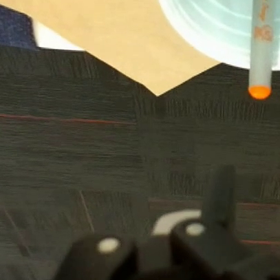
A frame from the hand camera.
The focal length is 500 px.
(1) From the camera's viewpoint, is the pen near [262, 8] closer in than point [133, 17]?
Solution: Yes.
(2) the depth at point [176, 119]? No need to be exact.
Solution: 160 centimetres.
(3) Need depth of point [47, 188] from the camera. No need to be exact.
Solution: 203 centimetres.
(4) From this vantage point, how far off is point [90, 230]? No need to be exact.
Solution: 226 centimetres.
